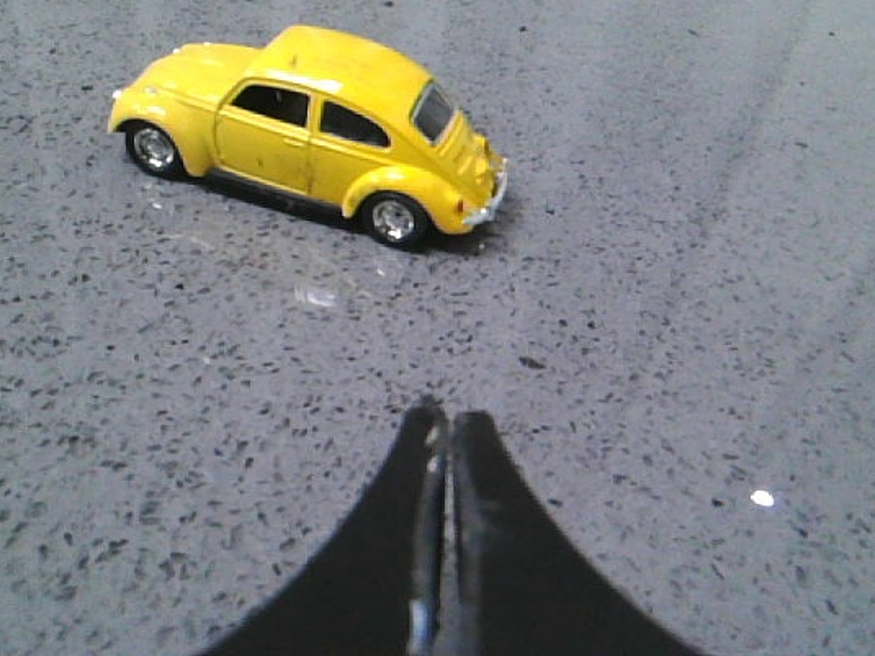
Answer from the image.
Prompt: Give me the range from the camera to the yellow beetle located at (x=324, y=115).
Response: It's about 8.1 inches away.

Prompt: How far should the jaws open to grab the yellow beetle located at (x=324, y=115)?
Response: I'd estimate 1.9 inches.

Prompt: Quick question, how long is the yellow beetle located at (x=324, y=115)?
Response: I'd say 4.1 inches.

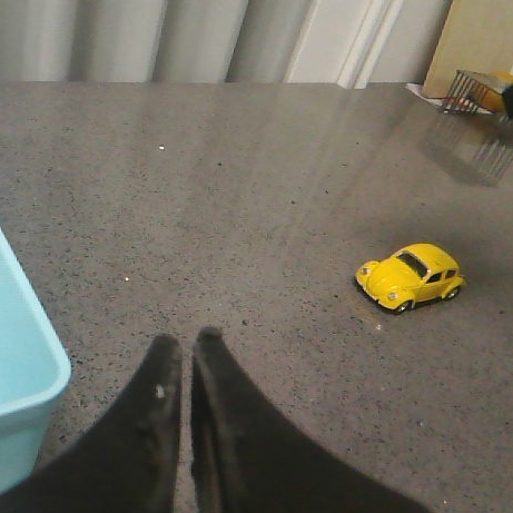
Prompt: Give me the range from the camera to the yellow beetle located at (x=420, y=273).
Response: It's about 17.6 inches away.

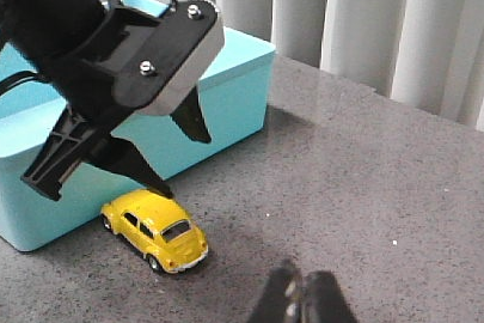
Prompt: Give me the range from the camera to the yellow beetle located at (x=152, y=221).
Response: It's about 18.6 inches away.

